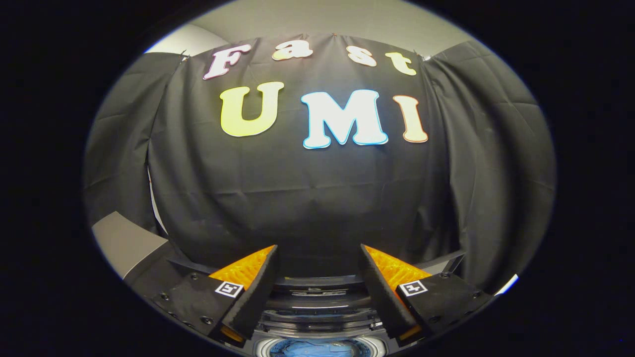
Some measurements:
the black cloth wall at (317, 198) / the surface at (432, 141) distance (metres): 0.64
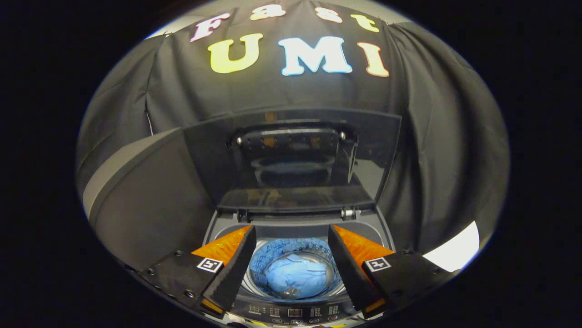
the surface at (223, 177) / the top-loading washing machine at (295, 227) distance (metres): 0.17
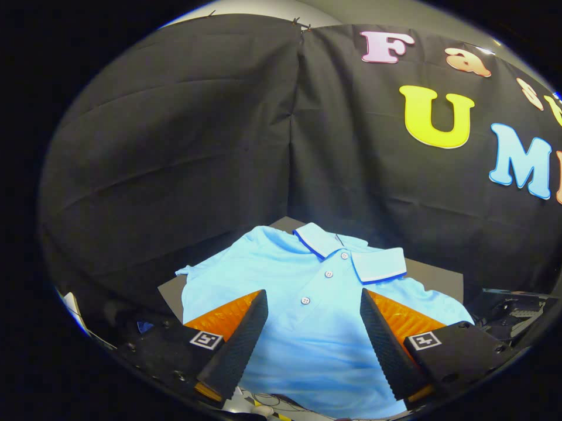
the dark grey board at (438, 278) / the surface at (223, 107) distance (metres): 0.86
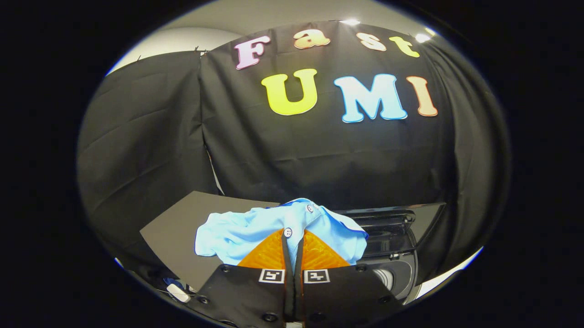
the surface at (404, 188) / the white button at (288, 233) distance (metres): 0.89
